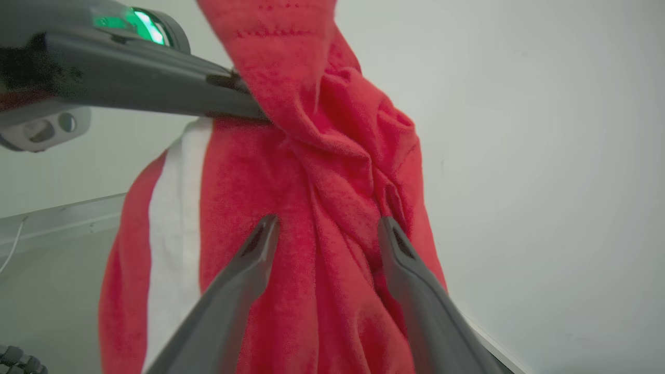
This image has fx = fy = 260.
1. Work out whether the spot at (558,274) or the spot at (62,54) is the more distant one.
spot at (558,274)
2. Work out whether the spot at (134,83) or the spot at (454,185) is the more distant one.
spot at (454,185)
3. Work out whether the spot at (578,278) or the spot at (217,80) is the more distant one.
spot at (578,278)
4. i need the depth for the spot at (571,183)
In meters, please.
0.402
